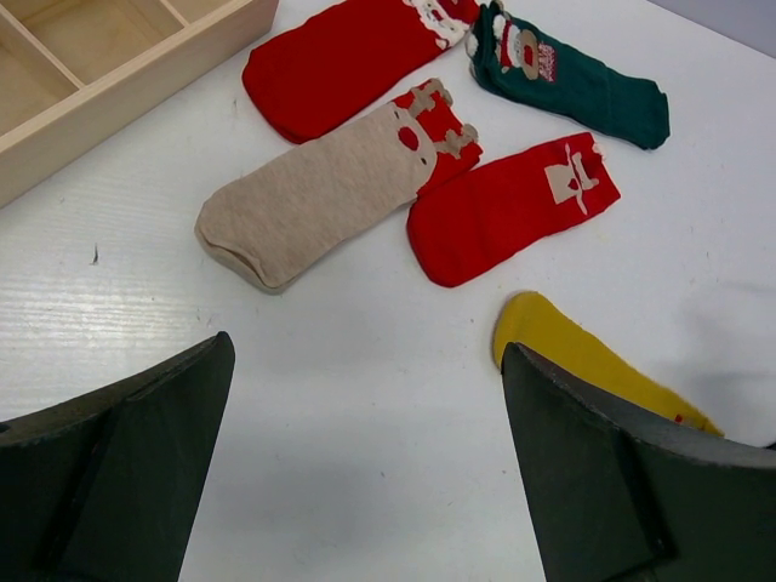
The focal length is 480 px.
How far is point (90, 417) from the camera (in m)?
0.08
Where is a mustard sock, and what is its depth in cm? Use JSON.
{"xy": [531, 321], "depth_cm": 42.2}
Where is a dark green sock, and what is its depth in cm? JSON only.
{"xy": [521, 63], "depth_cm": 45.7}
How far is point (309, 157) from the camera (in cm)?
35.0
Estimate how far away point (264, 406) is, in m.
0.32
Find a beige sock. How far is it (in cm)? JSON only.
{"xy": [270, 223], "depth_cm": 33.1}
